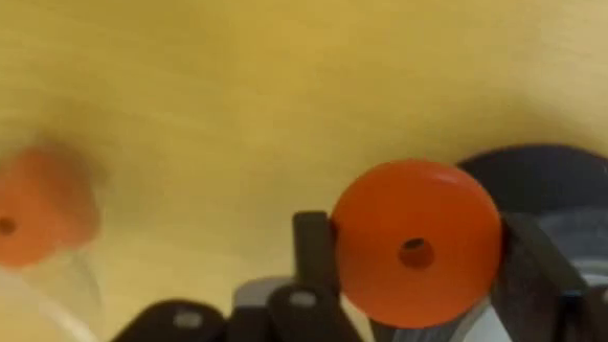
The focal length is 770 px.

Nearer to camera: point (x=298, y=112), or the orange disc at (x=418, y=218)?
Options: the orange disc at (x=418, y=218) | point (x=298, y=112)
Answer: the orange disc at (x=418, y=218)
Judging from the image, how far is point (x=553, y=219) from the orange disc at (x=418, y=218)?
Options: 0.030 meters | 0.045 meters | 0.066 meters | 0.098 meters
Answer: 0.098 meters
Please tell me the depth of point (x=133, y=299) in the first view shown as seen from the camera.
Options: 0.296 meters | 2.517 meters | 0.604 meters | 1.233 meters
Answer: 0.296 meters
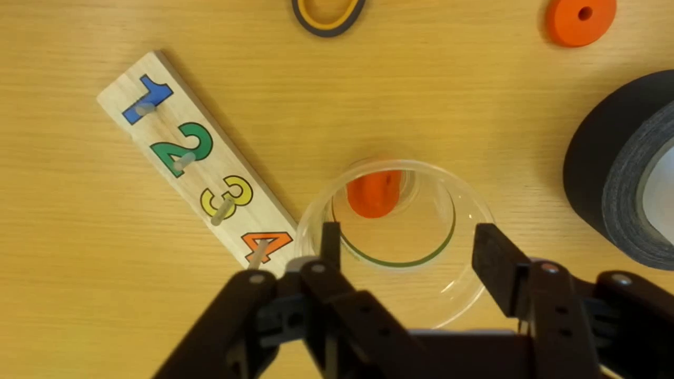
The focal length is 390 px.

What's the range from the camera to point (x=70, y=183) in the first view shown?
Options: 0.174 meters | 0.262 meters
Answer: 0.262 meters
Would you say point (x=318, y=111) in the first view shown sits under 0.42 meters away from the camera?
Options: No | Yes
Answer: Yes
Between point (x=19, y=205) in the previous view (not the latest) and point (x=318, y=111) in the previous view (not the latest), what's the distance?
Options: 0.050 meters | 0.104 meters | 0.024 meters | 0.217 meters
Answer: 0.104 meters
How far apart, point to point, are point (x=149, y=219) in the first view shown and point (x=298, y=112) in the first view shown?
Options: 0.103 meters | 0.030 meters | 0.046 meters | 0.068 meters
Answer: 0.068 meters
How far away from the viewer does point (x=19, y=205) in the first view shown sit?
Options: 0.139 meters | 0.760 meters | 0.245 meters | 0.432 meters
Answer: 0.245 meters
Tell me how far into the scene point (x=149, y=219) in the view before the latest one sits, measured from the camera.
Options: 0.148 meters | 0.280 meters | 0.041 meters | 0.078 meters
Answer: 0.280 meters
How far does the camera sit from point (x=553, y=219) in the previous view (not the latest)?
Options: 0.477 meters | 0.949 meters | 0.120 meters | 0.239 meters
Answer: 0.239 meters
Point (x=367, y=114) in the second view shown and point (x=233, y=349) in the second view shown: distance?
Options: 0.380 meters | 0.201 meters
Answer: 0.201 meters
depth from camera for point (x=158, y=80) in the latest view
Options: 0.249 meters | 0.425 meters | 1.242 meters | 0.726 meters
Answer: 0.249 meters
